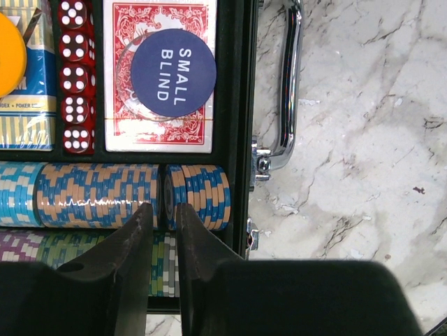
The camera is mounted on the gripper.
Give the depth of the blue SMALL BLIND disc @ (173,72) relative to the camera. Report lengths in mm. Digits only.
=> 168
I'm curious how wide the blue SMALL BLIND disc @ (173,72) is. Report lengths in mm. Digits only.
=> 47
